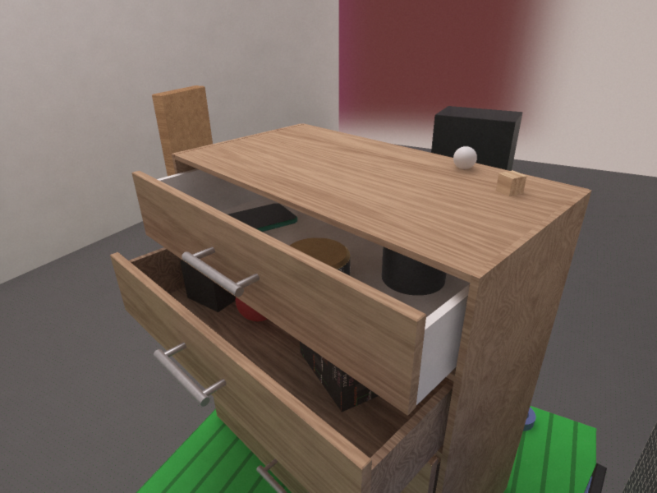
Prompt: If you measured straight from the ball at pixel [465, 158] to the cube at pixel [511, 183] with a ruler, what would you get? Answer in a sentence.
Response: The 3D distance between the ball at pixel [465, 158] and the cube at pixel [511, 183] comes to 9.0 cm.

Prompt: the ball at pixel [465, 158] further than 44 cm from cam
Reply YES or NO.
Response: YES

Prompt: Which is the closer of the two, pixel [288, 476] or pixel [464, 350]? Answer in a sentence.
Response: Between pixel [288, 476] and pixel [464, 350], the one more in the foreground is pixel [464, 350].

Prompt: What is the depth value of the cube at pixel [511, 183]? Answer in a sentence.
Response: In this image, the depth of the cube at pixel [511, 183] is roughly 50.0 cm.

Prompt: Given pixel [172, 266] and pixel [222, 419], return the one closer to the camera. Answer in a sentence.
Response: Pixel [172, 266] and pixel [222, 419] differ in depth, and the closer of them is pixel [172, 266].

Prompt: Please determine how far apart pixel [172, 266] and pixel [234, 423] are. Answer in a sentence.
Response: The actual distance between pixel [172, 266] and pixel [234, 423] is close to 35.0 cm.

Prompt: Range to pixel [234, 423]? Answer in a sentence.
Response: From the lens, pixel [234, 423] is about 86.1 cm away.

